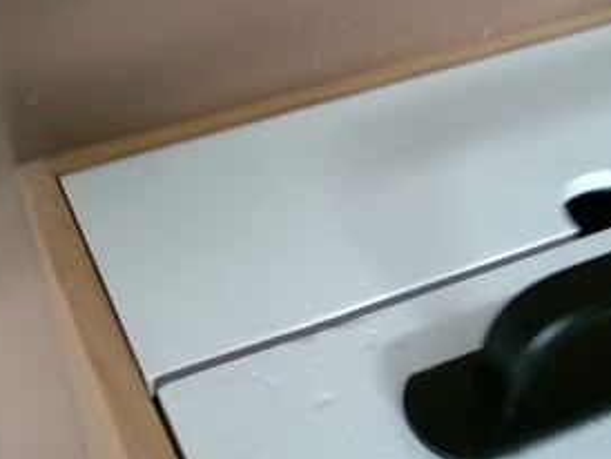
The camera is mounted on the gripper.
[request] farther from camera: the surface at column 337, row 384 than the surface at column 170, row 65?
A: Yes
B: No
[reply] B
[request] In three-dimensional space, how far apart are the surface at column 518, row 14 and the surface at column 166, row 420?
A: 13.0 centimeters
B: 45.0 centimeters
C: 24.1 centimeters
[reply] C
[request] How far away does the surface at column 166, row 420 sit from the point where this was shot?
A: 40.1 centimeters
B: 23.0 centimeters
C: 13.2 centimeters
[reply] B
[request] please estimate depth for the surface at column 453, row 206
A: 46.6 centimeters
B: 30.1 centimeters
[reply] B
[request] Find which of the surface at column 32, row 424 and the surface at column 123, row 326 lies farther from the camera.
A: the surface at column 32, row 424
B: the surface at column 123, row 326
[reply] A
